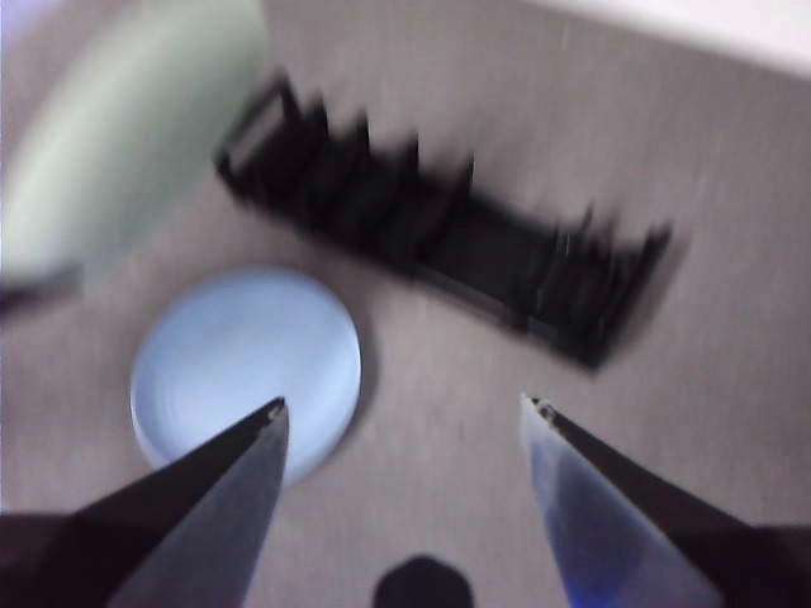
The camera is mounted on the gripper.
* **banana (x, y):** No banana visible.
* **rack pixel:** [442, 246]
